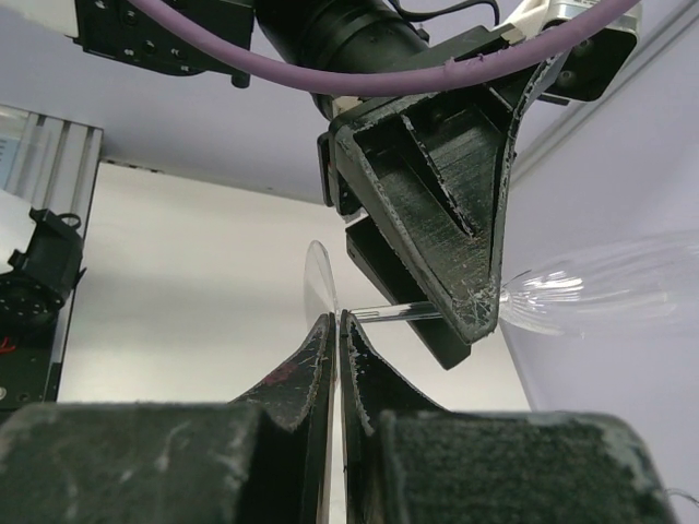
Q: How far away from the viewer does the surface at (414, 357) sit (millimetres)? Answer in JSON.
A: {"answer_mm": 688}
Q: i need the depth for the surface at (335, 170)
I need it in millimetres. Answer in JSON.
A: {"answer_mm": 161}
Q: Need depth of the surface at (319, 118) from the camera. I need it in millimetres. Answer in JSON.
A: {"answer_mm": 681}
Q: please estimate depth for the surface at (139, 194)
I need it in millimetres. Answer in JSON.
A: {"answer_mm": 608}
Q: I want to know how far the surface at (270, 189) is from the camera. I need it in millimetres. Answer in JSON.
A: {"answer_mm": 776}
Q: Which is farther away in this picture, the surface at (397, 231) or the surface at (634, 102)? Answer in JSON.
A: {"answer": "surface at (634, 102)"}
